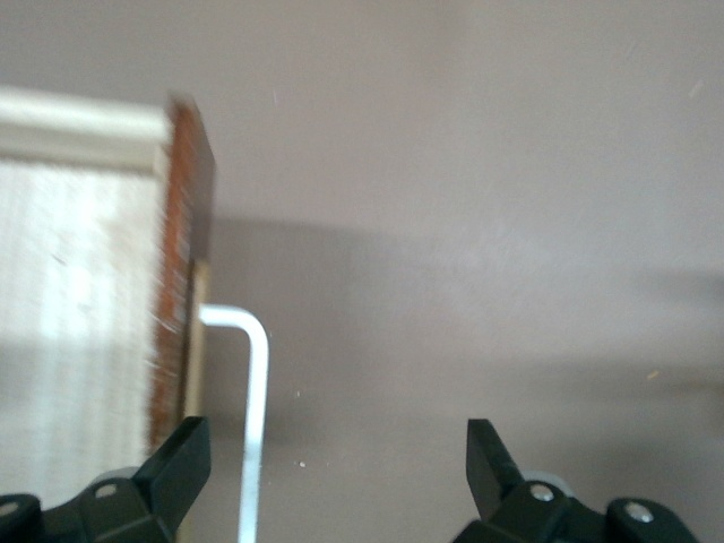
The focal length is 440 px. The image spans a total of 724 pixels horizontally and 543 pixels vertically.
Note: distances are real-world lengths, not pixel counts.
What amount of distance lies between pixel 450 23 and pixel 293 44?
0.142 metres

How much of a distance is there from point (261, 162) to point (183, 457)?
10.54 inches

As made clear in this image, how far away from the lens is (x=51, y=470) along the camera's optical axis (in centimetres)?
21.0

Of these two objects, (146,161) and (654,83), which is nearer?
(146,161)

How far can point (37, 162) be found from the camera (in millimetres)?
214

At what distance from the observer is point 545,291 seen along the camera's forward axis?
0.384 m

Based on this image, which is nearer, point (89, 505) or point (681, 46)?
point (89, 505)

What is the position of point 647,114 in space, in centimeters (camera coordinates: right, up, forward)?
(26.8, 15.4, 41.3)

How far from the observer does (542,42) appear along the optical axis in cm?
40.1

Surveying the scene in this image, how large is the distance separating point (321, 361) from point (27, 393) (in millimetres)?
191

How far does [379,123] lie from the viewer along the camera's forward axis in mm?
372

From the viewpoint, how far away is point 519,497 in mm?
106

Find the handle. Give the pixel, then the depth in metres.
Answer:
(255, 420), 0.340 metres

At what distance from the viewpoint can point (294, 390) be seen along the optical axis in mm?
346

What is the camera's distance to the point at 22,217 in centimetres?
21.4

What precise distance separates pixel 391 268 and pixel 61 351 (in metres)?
0.232

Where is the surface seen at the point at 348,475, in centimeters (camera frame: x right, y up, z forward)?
(-1.3, -15.9, 34.8)

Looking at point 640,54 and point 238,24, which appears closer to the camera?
point 238,24
